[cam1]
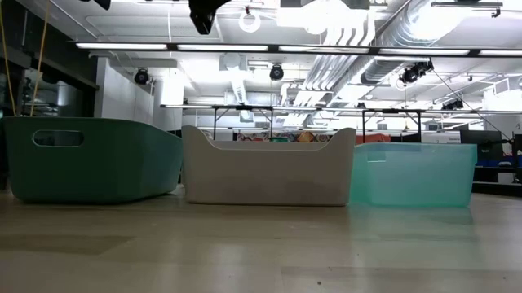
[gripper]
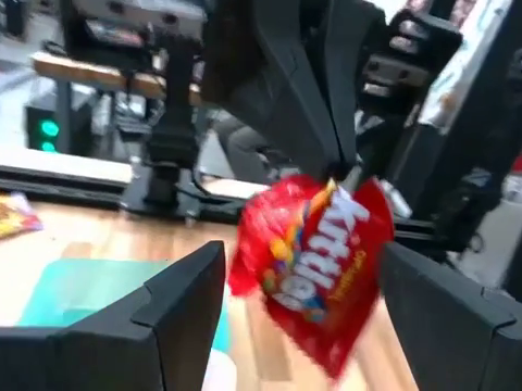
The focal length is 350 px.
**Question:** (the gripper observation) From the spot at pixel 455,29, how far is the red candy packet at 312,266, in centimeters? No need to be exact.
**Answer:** 15 cm

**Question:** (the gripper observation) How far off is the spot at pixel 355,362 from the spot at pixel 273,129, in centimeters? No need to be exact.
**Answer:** 39 cm

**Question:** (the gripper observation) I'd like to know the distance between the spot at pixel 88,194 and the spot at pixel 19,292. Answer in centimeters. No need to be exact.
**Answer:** 22 cm

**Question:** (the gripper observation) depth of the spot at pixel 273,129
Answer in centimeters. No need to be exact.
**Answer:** 14 cm

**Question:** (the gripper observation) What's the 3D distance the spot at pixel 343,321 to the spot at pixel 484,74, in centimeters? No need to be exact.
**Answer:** 237 cm

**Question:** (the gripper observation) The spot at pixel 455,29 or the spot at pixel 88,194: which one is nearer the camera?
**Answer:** The spot at pixel 455,29

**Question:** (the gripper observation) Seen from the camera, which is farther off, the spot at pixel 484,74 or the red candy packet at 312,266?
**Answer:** The spot at pixel 484,74

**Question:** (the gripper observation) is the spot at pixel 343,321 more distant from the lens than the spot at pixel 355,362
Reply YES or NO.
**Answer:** NO

